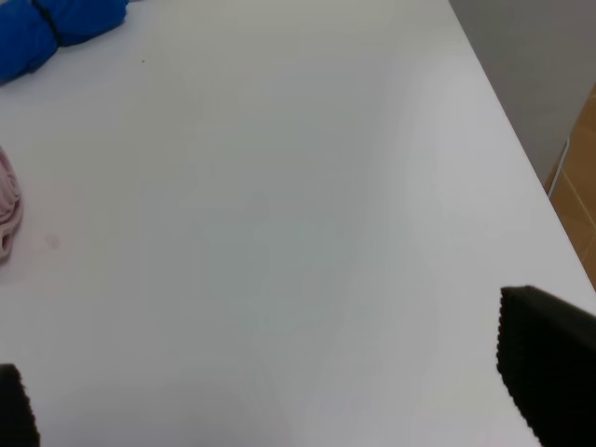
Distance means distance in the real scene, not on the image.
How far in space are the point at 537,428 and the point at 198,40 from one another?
1.625 feet

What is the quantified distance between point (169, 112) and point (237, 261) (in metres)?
0.163

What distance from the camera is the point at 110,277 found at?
369mm

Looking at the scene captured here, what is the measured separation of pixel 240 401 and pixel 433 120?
278mm

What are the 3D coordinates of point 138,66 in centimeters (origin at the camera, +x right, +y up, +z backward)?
(-14.4, 14.0, -50.8)

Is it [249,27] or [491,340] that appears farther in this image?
[249,27]

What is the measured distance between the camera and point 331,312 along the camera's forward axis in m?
0.356

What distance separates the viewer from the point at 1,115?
1.525 ft

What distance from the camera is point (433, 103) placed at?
0.482m

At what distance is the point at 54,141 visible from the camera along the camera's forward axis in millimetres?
447

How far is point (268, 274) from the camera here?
14.68 inches

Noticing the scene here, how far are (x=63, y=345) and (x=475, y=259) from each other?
0.871 ft

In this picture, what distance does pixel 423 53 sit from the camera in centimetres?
52.6

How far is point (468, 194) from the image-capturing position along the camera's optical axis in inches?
16.51

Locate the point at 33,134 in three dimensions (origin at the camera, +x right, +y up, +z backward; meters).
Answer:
(-0.210, 0.070, -0.451)

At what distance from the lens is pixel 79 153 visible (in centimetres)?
43.9

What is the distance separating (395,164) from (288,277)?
0.133 meters

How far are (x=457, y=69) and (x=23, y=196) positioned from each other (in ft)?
1.226

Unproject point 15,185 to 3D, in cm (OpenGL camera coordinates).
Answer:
(-20.5, 2.8, -41.3)

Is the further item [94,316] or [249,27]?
[249,27]

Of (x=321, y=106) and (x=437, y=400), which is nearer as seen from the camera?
(x=437, y=400)
